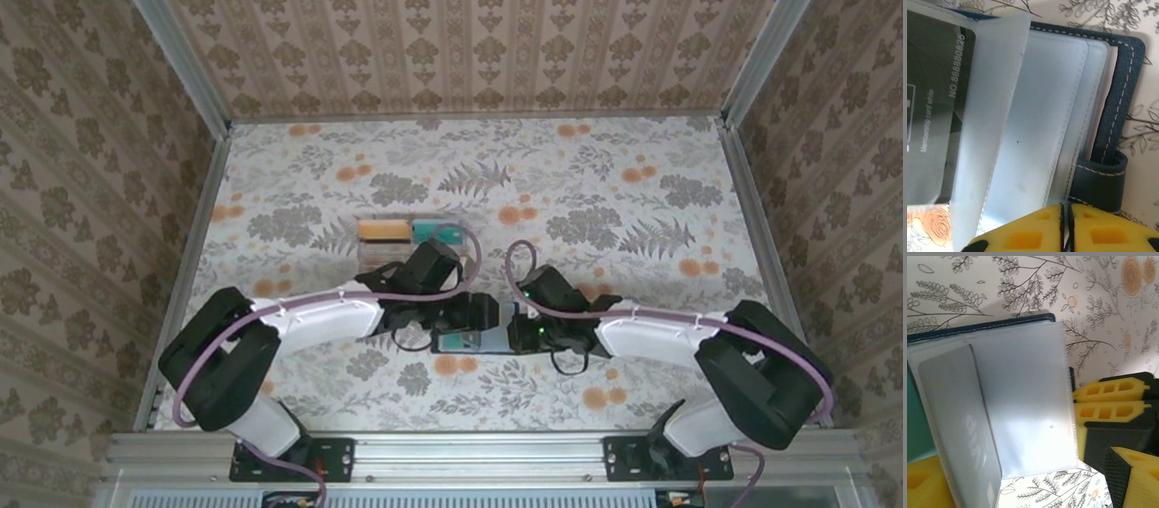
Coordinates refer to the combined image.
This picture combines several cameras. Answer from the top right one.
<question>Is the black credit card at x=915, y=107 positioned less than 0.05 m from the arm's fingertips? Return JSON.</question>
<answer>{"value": false}</answer>
